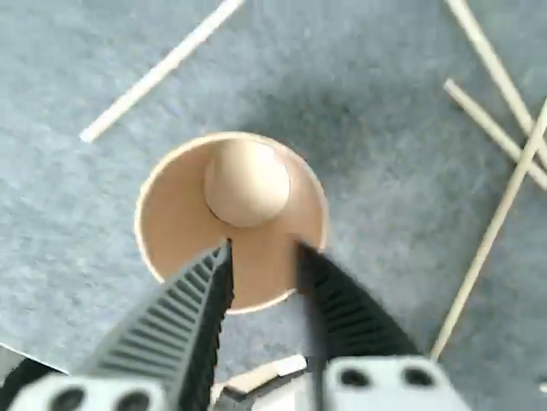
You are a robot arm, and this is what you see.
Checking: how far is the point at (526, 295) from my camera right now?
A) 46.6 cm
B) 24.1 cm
B) 24.1 cm

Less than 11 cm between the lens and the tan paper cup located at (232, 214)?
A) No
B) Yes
A) No

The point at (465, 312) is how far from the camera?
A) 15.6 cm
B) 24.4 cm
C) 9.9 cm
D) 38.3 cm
B) 24.4 cm

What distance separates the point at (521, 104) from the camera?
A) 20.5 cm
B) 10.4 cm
A) 20.5 cm

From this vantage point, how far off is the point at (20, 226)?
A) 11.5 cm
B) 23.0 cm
B) 23.0 cm

